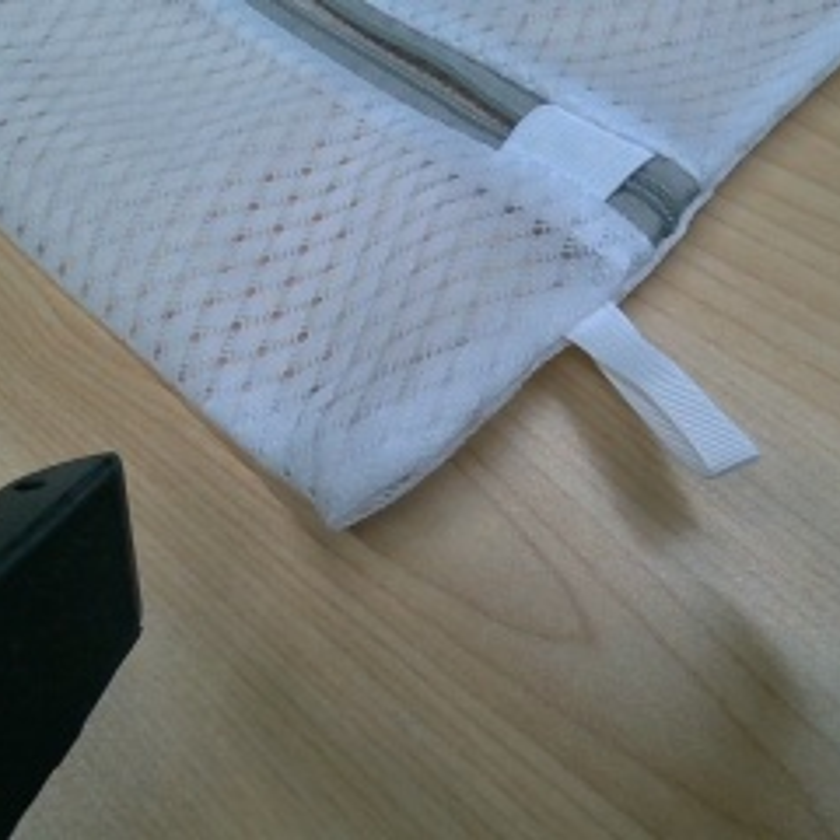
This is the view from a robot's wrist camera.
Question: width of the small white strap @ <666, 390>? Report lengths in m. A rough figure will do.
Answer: 0.01 m.

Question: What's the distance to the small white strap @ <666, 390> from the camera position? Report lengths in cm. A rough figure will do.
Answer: 12 cm.

